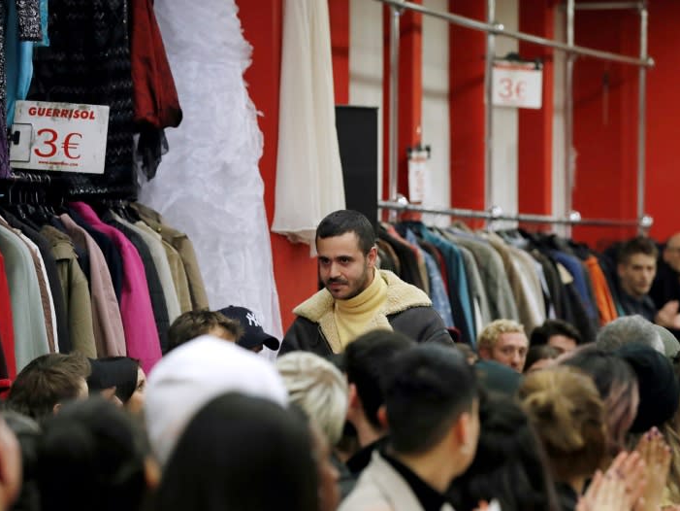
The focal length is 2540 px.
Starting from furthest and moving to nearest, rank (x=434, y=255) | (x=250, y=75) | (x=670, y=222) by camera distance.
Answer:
(x=670, y=222), (x=434, y=255), (x=250, y=75)

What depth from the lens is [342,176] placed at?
462 inches

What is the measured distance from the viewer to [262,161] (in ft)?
37.6

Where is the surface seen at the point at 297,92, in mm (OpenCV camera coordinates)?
(-191, -727, 11350)

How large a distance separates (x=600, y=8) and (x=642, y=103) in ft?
2.68

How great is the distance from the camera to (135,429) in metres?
3.82

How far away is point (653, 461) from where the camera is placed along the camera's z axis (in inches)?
254

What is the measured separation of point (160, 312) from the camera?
9952 mm

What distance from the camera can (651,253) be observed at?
15746mm

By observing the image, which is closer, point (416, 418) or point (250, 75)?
point (416, 418)

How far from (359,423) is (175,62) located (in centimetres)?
591

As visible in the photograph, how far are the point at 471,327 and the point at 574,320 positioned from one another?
1479 millimetres

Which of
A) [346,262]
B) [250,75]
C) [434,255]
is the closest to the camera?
[346,262]

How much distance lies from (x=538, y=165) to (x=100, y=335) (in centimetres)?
852

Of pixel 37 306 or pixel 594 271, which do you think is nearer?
pixel 37 306

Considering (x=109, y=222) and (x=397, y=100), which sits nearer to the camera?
(x=109, y=222)

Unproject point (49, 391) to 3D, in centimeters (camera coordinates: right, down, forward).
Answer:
(-77, 36, 676)

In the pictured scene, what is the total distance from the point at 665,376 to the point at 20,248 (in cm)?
310

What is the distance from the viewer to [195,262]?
1045 centimetres

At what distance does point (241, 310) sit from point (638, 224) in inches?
374

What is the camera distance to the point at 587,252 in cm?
1623

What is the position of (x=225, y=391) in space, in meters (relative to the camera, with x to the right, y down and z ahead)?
(-0.17, 0.20, 3.76)

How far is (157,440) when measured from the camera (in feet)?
13.3
